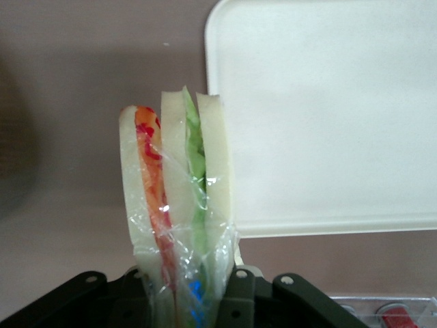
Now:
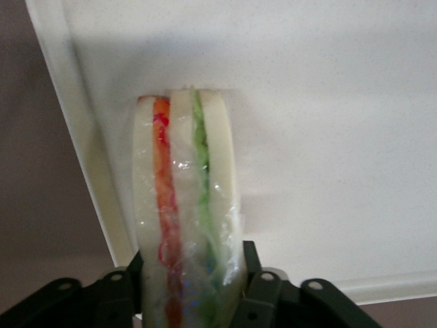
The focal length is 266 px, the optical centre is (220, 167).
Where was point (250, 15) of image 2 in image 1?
[316, 38]
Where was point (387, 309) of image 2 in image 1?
[387, 241]
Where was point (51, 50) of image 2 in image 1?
[209, 54]
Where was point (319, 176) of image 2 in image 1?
[347, 137]
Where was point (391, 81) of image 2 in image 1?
[396, 78]
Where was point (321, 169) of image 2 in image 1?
[349, 132]
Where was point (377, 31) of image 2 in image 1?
[388, 49]
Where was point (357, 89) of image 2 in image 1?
[375, 82]
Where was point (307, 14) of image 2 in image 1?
[349, 38]
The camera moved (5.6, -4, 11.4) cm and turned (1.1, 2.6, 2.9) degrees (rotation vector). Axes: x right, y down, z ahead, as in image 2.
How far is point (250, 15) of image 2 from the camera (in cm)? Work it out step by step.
In image 1: (316, 38)
Lens distortion: small
With the camera's turn undone = (316, 38) rotated by (-1.1, -2.6, -2.9) degrees = (295, 42)
Disparity in x = 295 − 250 = 45 px
Pixels from centre = 295 − 220 = 75 px
Depth = (focal length × move right − pixels from centre × move ahead) / disparity = (266 × 5.6 − 75 × 11.4) / 45 = (1489.6 − 855) / 45 = 634.6 / 45 = 14.1 cm
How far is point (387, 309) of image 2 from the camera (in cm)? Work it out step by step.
In image 1: (387, 241)
Lens distortion: small
With the camera's turn undone = (387, 241) rotated by (-1.1, -2.6, -2.9) degrees = (375, 236)
Disparity in y = 236 − 309 = -73 px
Pixels from centre = 236 − 167 = 69 px
Depth = (focal length × move down − pixels from centre × move ahead) / disparity = (266 × (-4) − 69 × 11.4) / (-73) = (-1064 − 786.6) / (-73) = -1850.6 / (-73) = 25.4 cm
